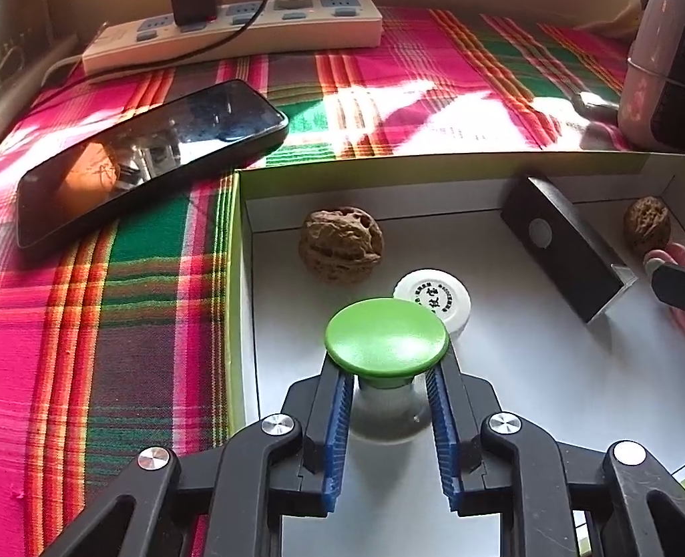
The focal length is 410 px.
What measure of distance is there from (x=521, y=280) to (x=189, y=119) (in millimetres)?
193

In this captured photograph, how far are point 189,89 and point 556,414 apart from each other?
0.958 feet

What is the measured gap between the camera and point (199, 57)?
0.28 m

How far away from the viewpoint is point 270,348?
143mm

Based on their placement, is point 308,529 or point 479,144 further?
point 479,144

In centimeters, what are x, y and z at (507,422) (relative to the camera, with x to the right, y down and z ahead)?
(3.3, 3.1, 7.7)

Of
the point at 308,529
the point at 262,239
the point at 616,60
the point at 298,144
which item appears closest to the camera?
the point at 308,529

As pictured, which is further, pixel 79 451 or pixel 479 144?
pixel 479 144

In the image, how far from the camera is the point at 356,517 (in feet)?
0.36

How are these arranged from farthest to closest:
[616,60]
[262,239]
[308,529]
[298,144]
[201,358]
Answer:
1. [616,60]
2. [298,144]
3. [262,239]
4. [201,358]
5. [308,529]

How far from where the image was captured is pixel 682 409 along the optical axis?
0.401 feet

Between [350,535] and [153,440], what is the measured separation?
0.235 ft

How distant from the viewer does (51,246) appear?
0.17m

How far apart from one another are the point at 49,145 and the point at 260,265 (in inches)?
7.76

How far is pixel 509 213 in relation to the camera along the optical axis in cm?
17.1

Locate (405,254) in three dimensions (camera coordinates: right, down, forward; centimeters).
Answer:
(2.6, -1.0, 16.8)

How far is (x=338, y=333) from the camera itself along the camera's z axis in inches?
4.30

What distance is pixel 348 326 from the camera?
11.1 centimetres

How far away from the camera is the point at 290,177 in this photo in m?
0.15

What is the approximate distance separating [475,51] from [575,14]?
241mm

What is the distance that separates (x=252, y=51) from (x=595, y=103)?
27.1cm

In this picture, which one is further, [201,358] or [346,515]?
[201,358]

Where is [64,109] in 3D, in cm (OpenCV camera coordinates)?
(-22.4, -12.4, 25.0)
